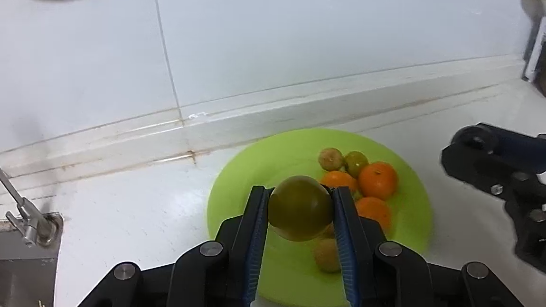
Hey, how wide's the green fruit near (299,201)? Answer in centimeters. approximately 2.7 centimetres
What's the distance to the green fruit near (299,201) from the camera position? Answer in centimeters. approximately 11.3 centimetres
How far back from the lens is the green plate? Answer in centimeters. approximately 21.4 centimetres
